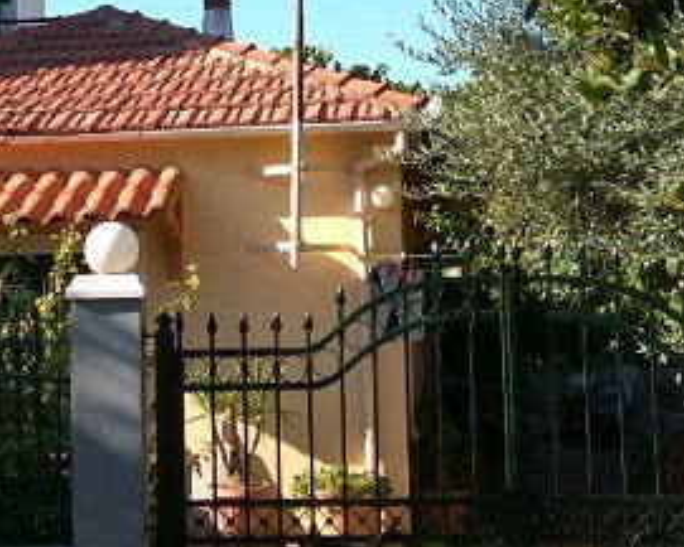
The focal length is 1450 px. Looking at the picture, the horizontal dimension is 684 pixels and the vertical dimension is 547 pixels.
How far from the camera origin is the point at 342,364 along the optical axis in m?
6.24

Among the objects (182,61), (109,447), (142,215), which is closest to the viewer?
(109,447)

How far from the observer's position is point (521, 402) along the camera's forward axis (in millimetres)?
6071

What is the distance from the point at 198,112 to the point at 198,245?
1096 millimetres

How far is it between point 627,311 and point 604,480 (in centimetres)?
796

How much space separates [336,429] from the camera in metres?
11.3

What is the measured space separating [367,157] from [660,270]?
2511 mm

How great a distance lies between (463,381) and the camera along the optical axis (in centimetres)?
1319

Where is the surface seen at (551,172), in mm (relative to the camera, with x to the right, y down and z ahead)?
(1540, -753, 10965)

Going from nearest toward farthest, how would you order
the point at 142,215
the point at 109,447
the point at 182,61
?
the point at 109,447
the point at 142,215
the point at 182,61

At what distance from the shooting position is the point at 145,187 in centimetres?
1104

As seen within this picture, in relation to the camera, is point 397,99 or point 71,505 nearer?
point 71,505

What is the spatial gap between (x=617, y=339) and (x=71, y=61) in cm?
884

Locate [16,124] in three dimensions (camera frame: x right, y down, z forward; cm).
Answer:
(-265, -121, 1162)

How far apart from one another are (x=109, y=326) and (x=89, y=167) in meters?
5.95

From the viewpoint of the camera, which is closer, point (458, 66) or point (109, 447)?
point (109, 447)

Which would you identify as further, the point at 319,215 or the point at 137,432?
the point at 319,215

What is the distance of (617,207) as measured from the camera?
11087 mm

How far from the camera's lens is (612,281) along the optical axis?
629 cm

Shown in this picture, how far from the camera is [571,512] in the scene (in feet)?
20.9

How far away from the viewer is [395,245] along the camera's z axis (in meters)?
11.7

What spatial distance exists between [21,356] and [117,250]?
0.74 m

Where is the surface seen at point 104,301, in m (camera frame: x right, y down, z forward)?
(-0.97, 0.11, 5.92)
